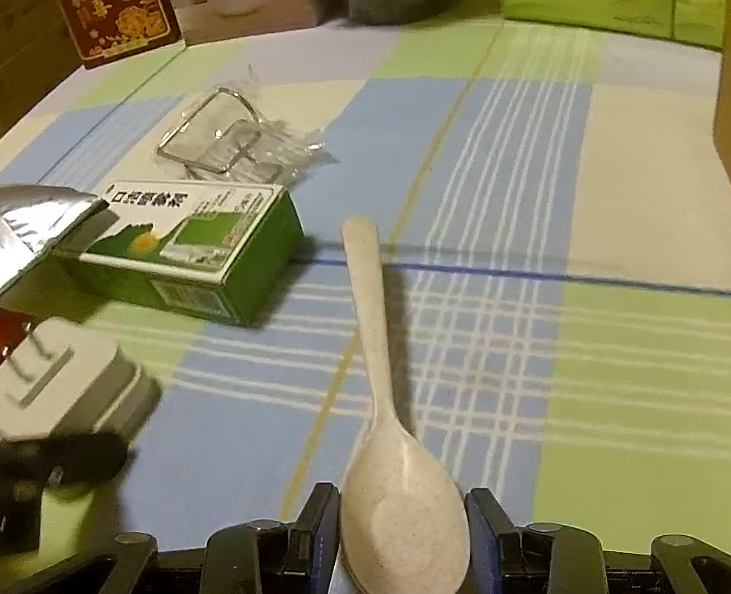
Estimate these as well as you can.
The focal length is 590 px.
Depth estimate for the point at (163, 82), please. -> Around 469 millimetres.
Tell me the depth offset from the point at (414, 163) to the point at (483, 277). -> My estimate is -67 millimetres.
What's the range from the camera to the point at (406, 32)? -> I'd estimate 438 millimetres.
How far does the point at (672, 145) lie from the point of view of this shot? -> Around 283 millimetres.
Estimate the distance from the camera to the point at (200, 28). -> 505 millimetres, roughly.
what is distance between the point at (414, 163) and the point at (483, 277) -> Roughly 93 millimetres in a straight line.
